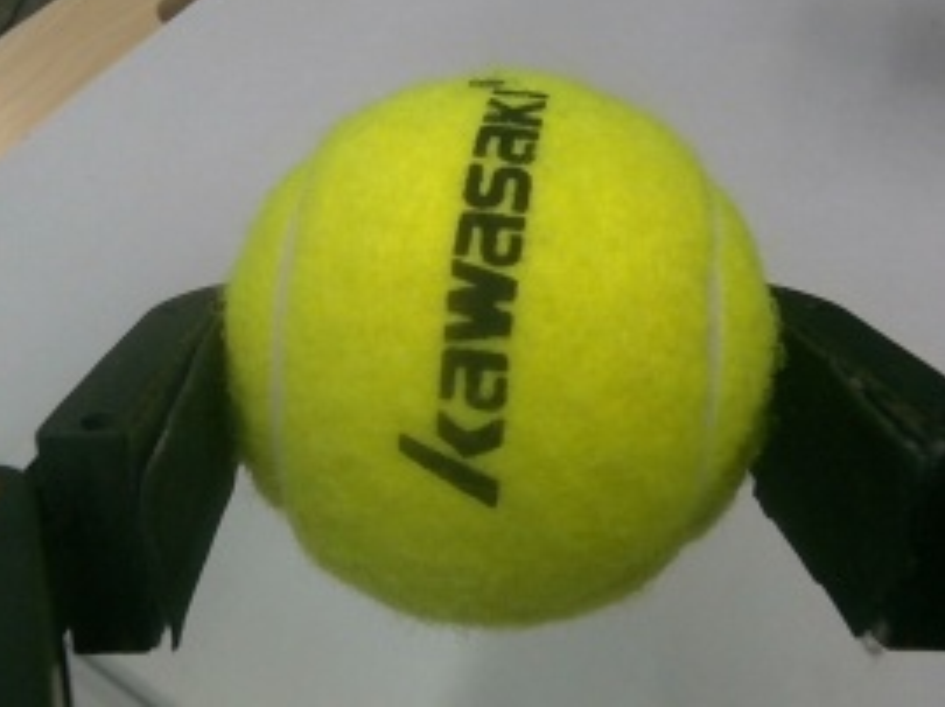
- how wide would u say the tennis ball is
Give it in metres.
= 0.051
